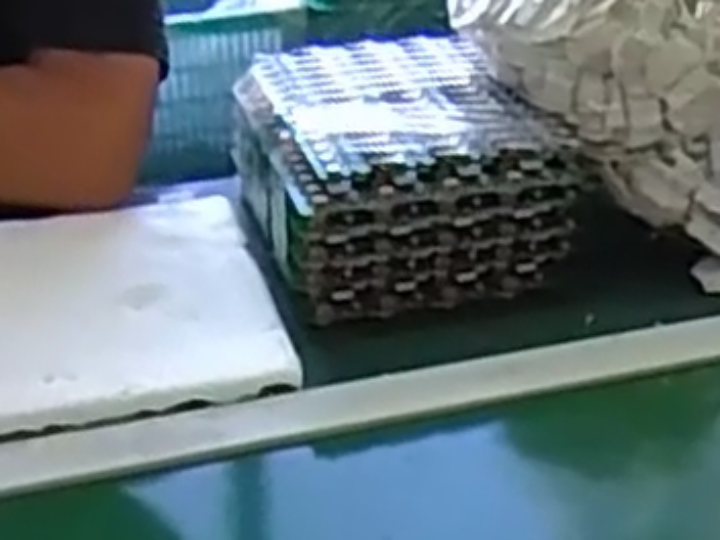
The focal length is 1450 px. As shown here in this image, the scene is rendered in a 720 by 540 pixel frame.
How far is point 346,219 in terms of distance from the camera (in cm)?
84.2

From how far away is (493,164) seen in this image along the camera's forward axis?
85.0cm

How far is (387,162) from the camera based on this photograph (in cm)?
84.1

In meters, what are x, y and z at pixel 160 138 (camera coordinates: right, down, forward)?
(-0.370, -0.246, 2.727)

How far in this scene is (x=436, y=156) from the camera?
84.5 centimetres

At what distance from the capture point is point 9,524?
3.961ft

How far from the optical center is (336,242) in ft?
2.783

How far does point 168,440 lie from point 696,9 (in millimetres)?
394

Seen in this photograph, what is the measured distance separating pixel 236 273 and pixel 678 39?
11.94 inches

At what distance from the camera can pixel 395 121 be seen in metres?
0.908

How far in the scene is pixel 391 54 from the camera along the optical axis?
3.303ft

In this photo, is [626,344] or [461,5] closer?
[626,344]

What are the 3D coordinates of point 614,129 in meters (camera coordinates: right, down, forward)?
(0.155, -0.085, 0.871)

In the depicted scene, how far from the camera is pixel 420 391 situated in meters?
0.808

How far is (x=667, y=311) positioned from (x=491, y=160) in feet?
0.460

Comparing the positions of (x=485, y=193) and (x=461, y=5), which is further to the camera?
(x=461, y=5)

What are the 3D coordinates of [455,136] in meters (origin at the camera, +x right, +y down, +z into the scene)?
(0.057, -0.080, 0.866)

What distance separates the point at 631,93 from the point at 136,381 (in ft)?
1.091

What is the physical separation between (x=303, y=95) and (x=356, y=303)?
6.28 inches

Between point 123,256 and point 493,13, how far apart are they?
11.03 inches
